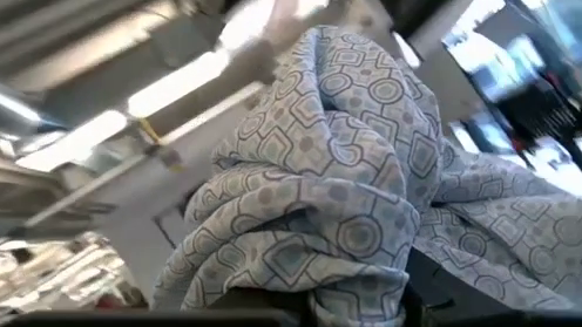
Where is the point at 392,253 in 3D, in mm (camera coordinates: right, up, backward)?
(19, -17, -71)

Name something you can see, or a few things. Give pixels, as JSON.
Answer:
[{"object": "white patterned garment", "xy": [335, 192]}]

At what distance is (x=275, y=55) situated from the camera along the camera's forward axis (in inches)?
152.46

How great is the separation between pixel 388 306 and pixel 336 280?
12mm

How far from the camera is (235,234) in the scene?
0.076 metres

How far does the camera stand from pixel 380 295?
0.067 m

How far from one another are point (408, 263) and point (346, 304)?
0.018 metres

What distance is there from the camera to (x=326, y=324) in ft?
0.214

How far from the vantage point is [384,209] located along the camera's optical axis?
7.0 centimetres

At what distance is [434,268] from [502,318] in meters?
0.034

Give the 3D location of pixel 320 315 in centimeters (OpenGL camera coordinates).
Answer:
(0.5, -2.4, -5.8)

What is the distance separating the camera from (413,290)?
0.064 meters

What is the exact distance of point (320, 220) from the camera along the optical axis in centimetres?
7.1

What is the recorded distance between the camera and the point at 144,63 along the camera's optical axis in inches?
126.13

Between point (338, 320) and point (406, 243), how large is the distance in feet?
0.067
